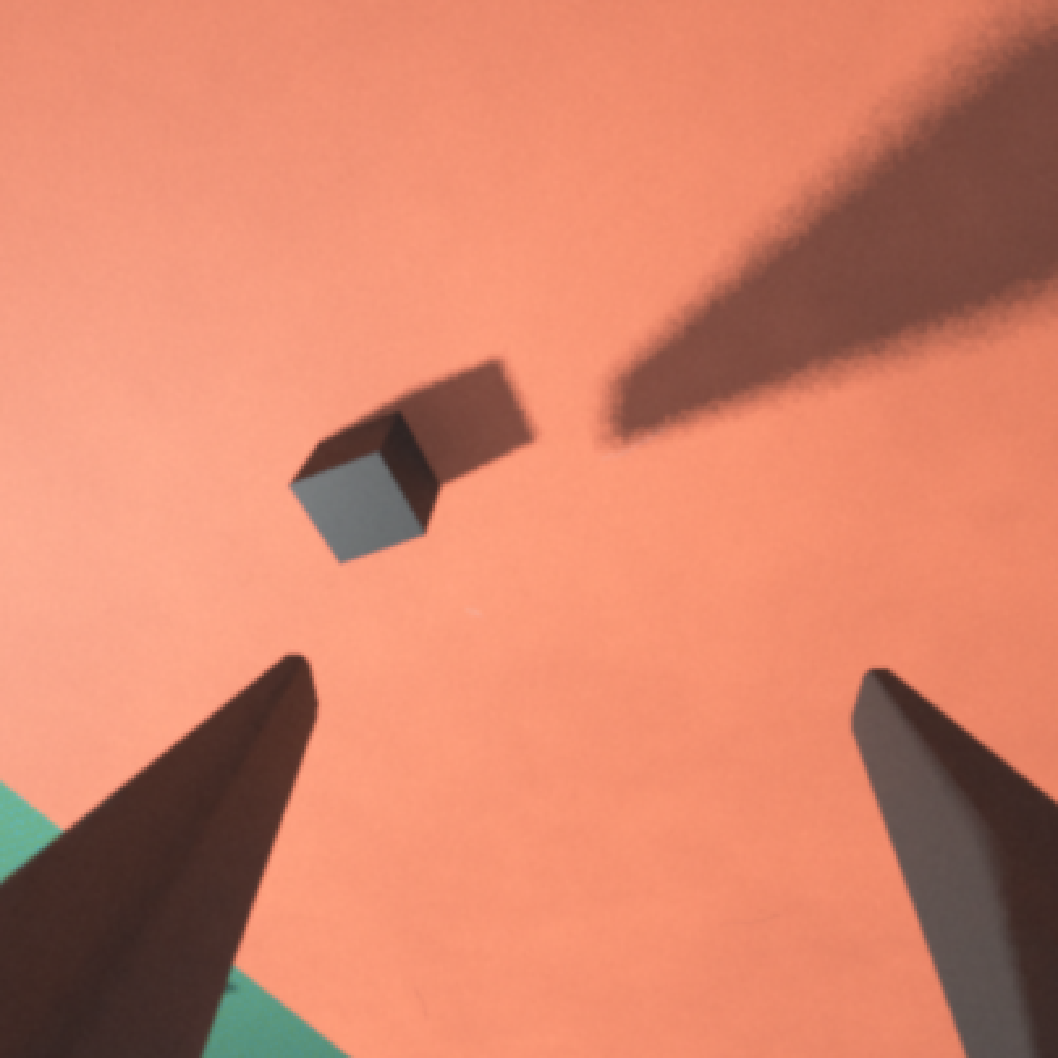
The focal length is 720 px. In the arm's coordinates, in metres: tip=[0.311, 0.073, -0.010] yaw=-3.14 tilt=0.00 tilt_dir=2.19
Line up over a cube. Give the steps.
Cube: pixel (367, 488)
Going straight down, the gripper lands at: (580, 533)
Offset right in the image ≈ -0.040 m
Offset up in the image ≈ 0.022 m
Image right, in the arm's axes = (cos(yaw), sin(yaw)) = (cos(-3.14), sin(-3.14)) = (-1.000, -0.002)
Image up, in the arm's axes = (-sin(yaw), cos(yaw)) = (0.002, -1.000)
Move = offset right × image right + offset up × image up = -0.040 × (-1.000, -0.002) + 0.022 × (0.002, -1.000) = (0.040, -0.022) m
New position = tip + move = (0.311, 0.073) + (0.040, -0.022) = (0.351, 0.051) m
Distance to move = √(0.040² + (-0.022)²) = 0.046 m
Lined up to begin with (within 0.02 m)? 0.046 ≥ 0.02, so no
